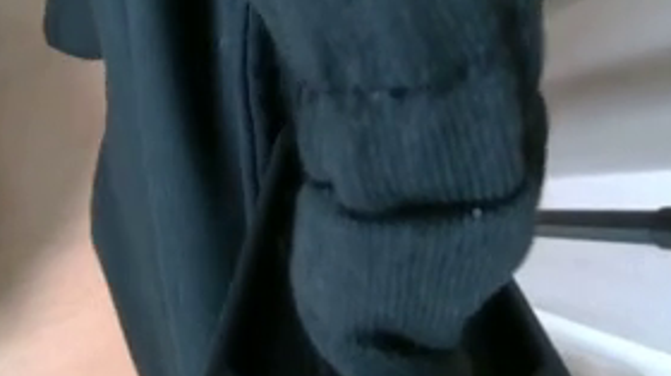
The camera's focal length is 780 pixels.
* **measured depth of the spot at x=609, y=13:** 80cm
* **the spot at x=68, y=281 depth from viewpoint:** 111cm
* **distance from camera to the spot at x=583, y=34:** 85cm
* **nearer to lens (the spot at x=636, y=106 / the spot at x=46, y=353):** the spot at x=636, y=106
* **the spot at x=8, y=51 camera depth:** 108cm
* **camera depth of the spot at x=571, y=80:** 90cm
